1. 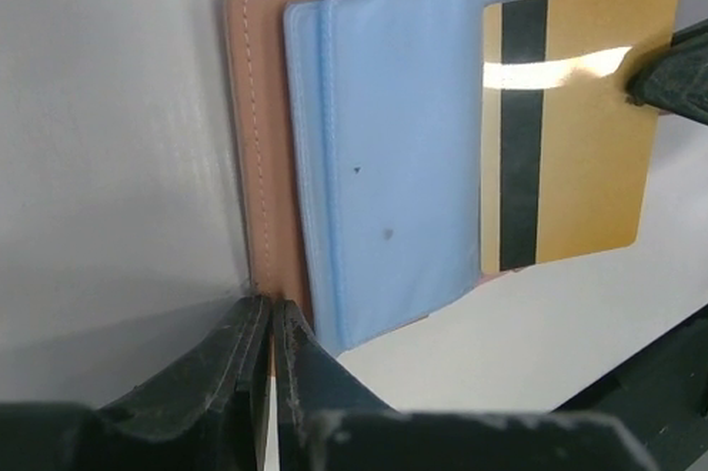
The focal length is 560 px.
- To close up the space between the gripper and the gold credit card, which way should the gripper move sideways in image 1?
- right
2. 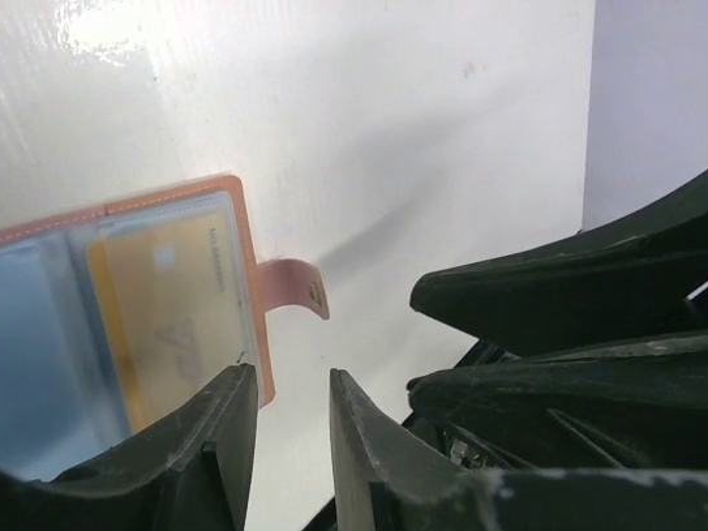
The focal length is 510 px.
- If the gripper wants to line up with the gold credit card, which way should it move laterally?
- left
